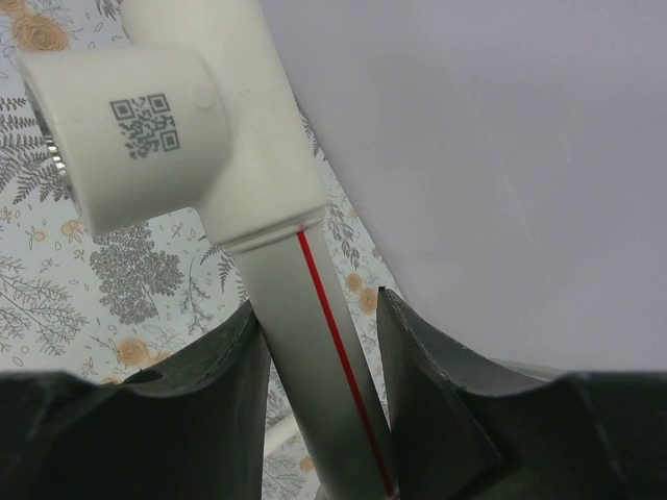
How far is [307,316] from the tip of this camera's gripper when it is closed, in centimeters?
4.3

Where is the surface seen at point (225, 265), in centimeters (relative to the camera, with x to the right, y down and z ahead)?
(-13.0, 1.7, 50.0)

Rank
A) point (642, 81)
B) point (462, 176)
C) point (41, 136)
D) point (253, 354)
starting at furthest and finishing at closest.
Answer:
point (462, 176) → point (41, 136) → point (642, 81) → point (253, 354)

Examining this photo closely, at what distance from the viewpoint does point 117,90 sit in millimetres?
75

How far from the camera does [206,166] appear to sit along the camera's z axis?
88 millimetres

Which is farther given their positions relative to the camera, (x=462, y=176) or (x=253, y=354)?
(x=462, y=176)

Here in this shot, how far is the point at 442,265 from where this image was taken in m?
0.59

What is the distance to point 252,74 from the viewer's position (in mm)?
91

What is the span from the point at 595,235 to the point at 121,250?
19.51 inches

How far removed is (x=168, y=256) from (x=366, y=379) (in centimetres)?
39.8

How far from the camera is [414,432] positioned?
89mm

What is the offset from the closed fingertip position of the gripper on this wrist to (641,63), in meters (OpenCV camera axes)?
(0.239, -0.162, 0.160)

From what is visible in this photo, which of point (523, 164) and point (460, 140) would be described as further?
point (460, 140)

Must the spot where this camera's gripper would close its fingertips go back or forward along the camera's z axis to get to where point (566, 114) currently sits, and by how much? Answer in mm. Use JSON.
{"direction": "forward", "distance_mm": 215}

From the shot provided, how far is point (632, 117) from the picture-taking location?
33.3cm

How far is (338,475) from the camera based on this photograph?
117 mm

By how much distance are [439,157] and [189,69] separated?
43.6 centimetres

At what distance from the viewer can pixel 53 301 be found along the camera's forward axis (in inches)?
15.58

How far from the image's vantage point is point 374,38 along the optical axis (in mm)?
445

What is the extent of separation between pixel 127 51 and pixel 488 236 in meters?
0.49

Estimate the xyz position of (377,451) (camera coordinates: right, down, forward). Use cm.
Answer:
(1.3, 5.7, 11.7)

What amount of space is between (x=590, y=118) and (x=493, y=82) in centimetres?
9.2

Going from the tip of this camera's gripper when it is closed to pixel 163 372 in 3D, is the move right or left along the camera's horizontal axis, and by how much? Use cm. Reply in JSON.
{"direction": "left", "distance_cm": 3.0}

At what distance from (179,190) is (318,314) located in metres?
0.05

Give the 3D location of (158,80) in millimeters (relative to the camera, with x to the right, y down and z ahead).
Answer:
(-34, -33, 79)

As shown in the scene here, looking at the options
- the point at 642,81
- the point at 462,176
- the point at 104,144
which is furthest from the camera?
the point at 462,176

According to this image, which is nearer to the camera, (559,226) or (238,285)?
(559,226)
